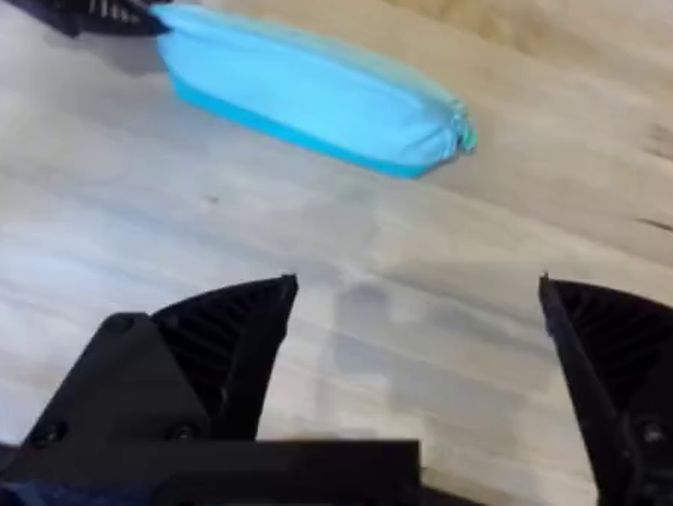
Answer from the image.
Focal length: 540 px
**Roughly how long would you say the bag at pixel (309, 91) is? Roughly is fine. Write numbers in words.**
two hundred fifty-three millimetres

